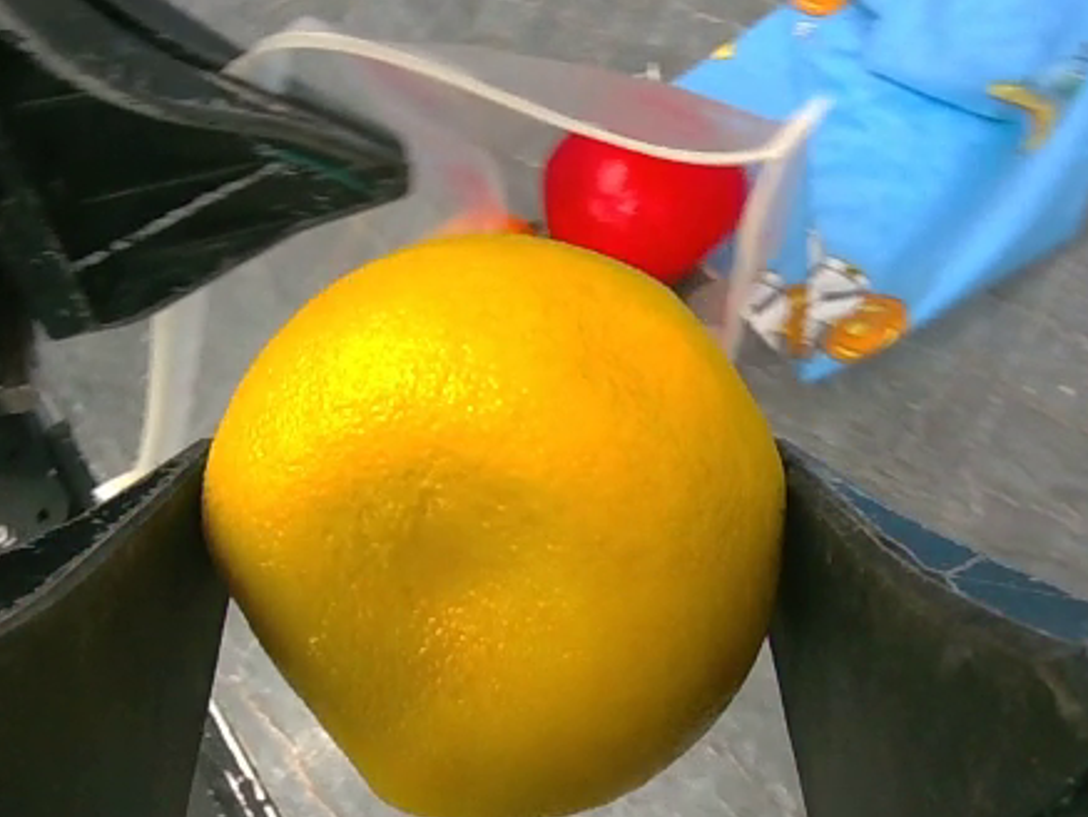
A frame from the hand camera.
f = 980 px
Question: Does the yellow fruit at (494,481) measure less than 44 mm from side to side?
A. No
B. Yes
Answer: A. No

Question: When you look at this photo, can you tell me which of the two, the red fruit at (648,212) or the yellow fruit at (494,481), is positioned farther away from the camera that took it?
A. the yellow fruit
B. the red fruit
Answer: B. the red fruit

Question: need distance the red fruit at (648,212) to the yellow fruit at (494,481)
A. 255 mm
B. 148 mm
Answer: A. 255 mm

